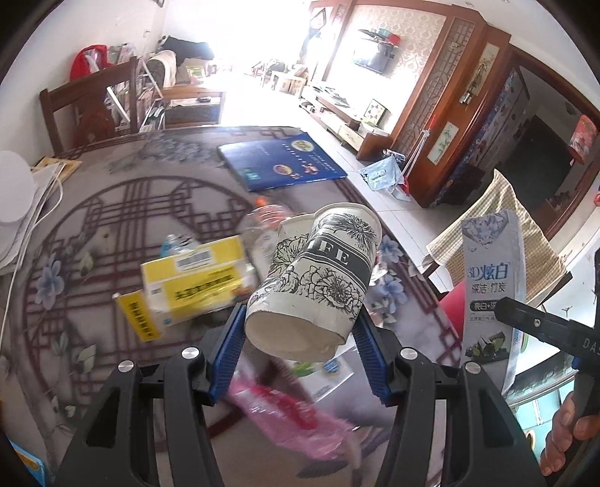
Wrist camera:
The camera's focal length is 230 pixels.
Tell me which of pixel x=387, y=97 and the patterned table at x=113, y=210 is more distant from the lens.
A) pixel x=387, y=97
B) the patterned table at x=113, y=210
A) pixel x=387, y=97
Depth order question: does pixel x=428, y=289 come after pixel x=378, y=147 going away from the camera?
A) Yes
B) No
B) No
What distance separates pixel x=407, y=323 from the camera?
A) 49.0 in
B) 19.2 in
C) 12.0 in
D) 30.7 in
C) 12.0 in
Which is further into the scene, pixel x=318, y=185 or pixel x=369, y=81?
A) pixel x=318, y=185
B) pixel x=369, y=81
B) pixel x=369, y=81
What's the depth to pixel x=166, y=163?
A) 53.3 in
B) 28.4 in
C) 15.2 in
C) 15.2 in
